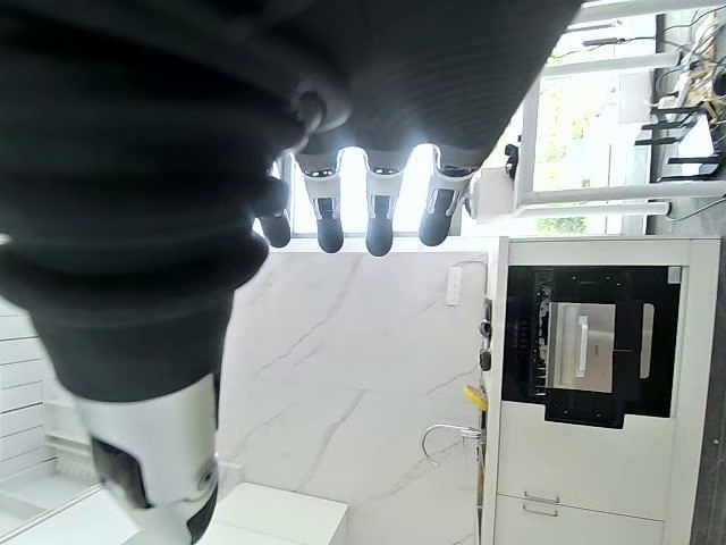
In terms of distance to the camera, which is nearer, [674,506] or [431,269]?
[674,506]

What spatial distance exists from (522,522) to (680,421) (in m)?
0.689

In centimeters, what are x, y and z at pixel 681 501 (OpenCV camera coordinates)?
(120.5, 76.1, 126.6)

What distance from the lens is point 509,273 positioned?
1.411 metres

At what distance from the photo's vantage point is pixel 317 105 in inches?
2.76

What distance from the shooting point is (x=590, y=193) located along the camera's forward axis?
129.5 cm

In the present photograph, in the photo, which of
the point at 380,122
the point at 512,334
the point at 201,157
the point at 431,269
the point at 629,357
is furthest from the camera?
the point at 431,269

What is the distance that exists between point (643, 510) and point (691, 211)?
3.767ft

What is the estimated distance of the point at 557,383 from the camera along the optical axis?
1136 mm

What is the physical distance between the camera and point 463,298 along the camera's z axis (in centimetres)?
194.5

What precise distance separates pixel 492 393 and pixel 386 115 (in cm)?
151.3

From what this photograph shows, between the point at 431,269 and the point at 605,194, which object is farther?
the point at 431,269

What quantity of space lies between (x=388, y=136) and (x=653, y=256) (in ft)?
5.277

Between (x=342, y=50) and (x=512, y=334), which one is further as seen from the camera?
(x=512, y=334)

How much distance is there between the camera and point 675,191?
1225 millimetres

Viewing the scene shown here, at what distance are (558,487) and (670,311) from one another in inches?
30.38

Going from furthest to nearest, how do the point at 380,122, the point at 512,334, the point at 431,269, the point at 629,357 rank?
the point at 431,269 → the point at 512,334 → the point at 629,357 → the point at 380,122

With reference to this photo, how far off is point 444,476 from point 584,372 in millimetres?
1202

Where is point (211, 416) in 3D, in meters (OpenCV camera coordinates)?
(-0.027, 0.025, 0.070)

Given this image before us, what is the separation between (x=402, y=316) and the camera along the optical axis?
2.046 m

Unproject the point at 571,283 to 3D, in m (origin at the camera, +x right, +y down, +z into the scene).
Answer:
(0.705, -0.023, 1.130)

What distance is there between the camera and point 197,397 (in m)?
0.064

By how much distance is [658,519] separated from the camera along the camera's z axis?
129.1 centimetres
